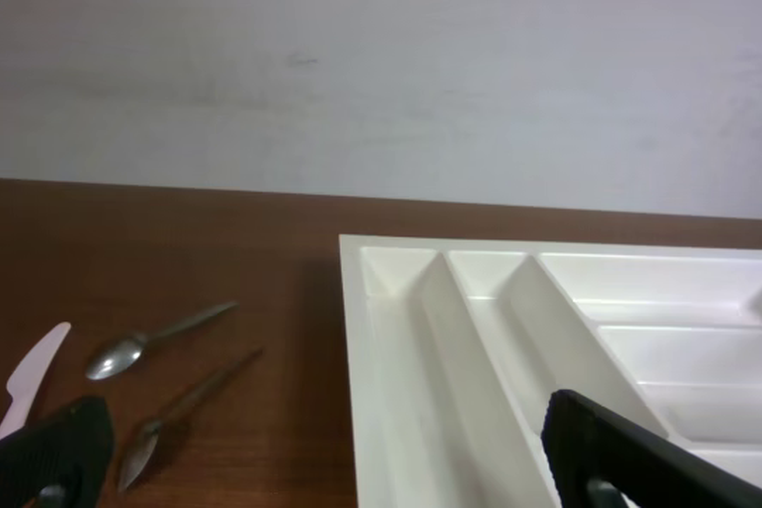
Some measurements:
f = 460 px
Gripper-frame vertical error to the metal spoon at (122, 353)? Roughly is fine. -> 0.13 metres down.
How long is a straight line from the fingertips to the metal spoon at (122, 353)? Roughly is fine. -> Approximately 0.28 metres.
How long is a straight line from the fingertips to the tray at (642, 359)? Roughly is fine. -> Approximately 0.35 metres.
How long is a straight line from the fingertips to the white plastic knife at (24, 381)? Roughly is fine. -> Approximately 0.31 metres.
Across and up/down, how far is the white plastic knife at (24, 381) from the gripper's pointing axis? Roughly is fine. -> 0.21 metres left / 0.15 metres down.
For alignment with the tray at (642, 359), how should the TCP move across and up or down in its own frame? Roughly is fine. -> 0.24 metres right / 0.15 metres down.
